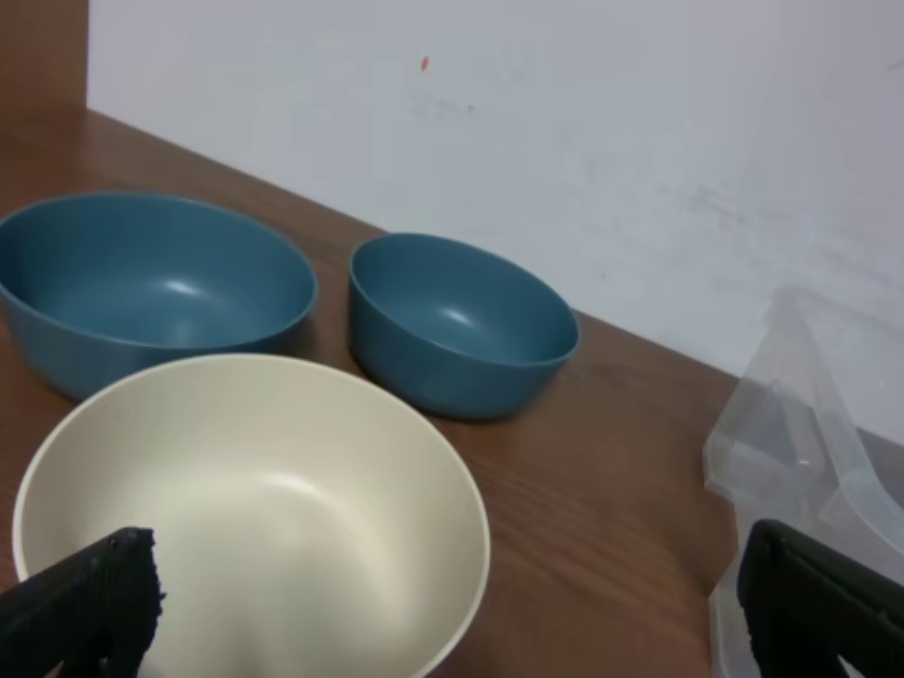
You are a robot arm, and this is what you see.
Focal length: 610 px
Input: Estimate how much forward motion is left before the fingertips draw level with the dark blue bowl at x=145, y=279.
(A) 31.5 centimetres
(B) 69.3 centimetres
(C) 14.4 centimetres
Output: (A) 31.5 centimetres
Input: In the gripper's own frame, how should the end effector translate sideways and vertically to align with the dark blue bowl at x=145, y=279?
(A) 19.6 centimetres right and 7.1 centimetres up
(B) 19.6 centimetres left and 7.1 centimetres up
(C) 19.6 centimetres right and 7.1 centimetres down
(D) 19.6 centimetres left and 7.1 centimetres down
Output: (D) 19.6 centimetres left and 7.1 centimetres down
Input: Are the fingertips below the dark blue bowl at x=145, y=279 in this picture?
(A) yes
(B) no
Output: (A) yes
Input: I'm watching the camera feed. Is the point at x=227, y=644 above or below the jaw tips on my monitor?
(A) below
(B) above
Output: (A) below
